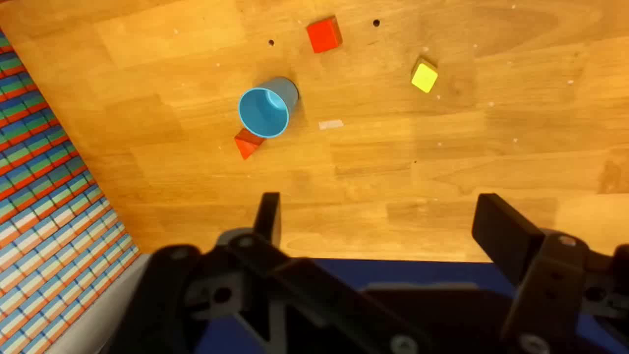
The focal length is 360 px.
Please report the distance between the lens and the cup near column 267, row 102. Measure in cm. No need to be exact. about 58 cm
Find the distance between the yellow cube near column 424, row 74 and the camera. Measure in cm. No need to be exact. about 48 cm
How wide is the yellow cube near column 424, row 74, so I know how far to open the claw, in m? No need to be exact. about 0.03 m
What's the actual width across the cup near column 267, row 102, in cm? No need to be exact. about 8 cm
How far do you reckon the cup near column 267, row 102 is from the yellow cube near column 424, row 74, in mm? about 247 mm
